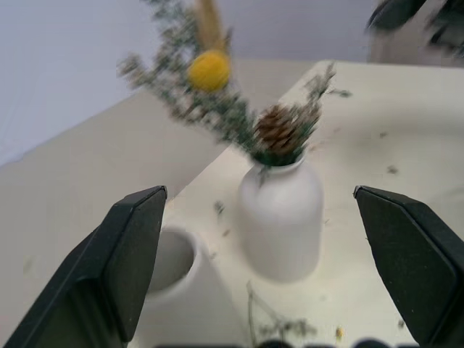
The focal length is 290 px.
Does the pine cone at 276,130 measure wider than 51 mm across?
No.
